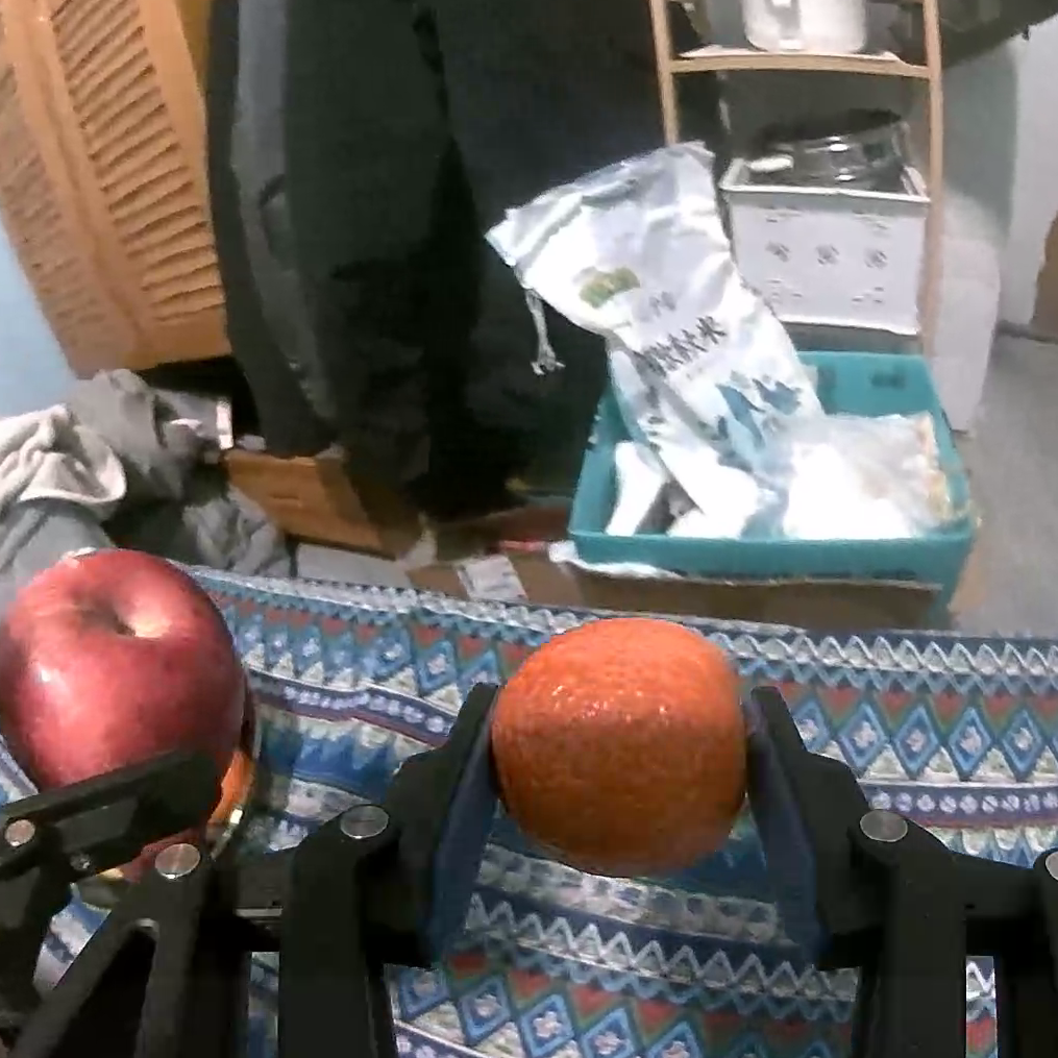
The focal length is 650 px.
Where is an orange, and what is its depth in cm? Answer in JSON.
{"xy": [617, 735], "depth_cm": 9.2}
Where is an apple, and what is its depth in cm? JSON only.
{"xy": [114, 660], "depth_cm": 10.1}
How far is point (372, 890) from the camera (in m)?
0.067
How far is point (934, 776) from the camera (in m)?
0.341
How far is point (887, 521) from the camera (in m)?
0.515
